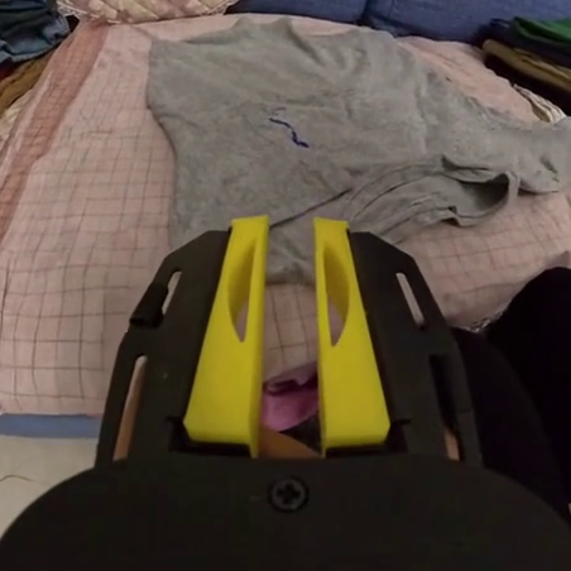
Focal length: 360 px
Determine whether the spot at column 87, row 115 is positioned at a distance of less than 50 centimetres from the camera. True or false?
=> false
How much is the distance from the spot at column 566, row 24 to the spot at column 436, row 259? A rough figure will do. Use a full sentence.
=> The estimated distance from the spot at column 436, row 259 to the spot at column 566, row 24 is 130 centimetres.
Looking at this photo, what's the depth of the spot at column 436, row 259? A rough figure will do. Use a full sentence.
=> The spot at column 436, row 259 is at a depth of 51 centimetres.
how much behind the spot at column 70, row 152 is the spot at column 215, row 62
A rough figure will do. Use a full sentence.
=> How much farther the spot at column 215, row 62 is than the spot at column 70, row 152 from the camera: 25 centimetres.
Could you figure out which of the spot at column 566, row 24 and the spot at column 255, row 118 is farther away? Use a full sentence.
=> Measured from the camera, the farther of the spot at column 566, row 24 and the spot at column 255, row 118 is the spot at column 566, row 24.
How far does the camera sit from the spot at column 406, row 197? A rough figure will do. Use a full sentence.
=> The camera's distance to the spot at column 406, row 197 comes out to 54 centimetres.
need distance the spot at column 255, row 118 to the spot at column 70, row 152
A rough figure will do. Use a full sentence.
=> The spot at column 255, row 118 and the spot at column 70, row 152 are 37 centimetres apart.
